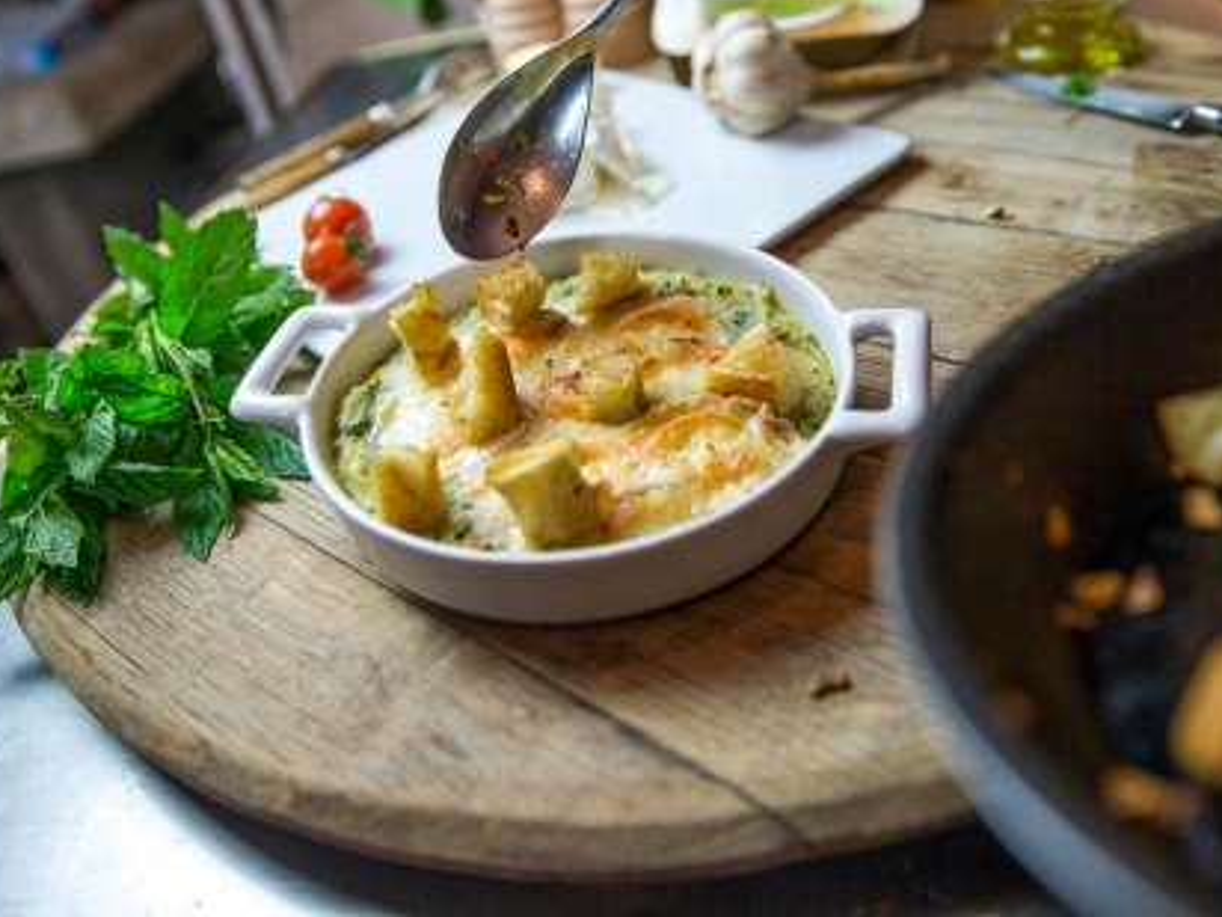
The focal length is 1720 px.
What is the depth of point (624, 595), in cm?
40.1
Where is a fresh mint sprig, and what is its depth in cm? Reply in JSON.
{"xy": [131, 413], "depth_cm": 47.1}
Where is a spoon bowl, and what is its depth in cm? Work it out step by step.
Location: (517, 152)
Endpoints: (461, 253), (585, 34)
Span in the image = sqrt((585 - 461)^2 + (253 - 34)^2) = 252 px
Physical span ≈ 7.6 cm
Distance from the camera = focal length * physical span / span in the image = 1720 * 7.6 / 252 = 51.9 cm
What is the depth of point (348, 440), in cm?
45.5
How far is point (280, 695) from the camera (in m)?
0.407
